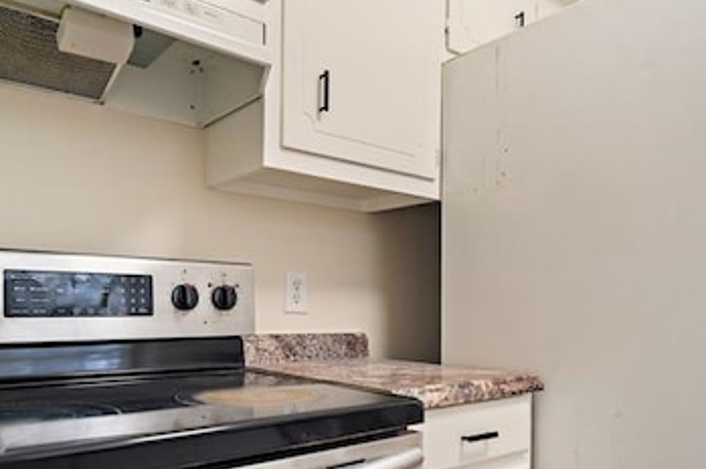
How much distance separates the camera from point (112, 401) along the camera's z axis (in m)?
0.95

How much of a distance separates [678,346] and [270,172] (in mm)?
963

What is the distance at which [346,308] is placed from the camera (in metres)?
1.86

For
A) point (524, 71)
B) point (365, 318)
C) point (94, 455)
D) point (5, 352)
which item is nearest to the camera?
point (94, 455)

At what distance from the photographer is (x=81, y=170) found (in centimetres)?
138

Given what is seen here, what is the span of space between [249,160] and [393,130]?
41 centimetres

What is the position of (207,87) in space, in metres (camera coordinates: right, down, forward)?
(-0.37, -0.36, 1.54)

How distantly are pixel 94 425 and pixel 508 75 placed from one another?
4.21 feet

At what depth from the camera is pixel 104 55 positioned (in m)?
1.20

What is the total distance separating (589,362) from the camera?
51.9 inches

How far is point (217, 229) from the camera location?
1591 mm

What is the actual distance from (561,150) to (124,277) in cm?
104

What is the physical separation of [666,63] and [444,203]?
0.62m

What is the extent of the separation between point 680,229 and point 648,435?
43 cm

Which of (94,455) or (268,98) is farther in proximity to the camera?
(268,98)

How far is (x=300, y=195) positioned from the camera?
172 centimetres

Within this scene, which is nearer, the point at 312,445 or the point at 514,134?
the point at 312,445

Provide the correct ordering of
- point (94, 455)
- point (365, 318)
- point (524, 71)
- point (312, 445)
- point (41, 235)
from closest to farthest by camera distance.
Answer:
point (94, 455) < point (312, 445) < point (41, 235) < point (524, 71) < point (365, 318)

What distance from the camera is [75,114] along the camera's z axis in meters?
1.38

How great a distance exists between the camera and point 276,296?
1.69 meters

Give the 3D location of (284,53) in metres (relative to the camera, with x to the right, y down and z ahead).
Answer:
(-0.16, -0.40, 1.38)

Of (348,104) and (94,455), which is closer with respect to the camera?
(94,455)

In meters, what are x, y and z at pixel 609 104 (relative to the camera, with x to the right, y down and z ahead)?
(0.57, -0.28, 1.38)
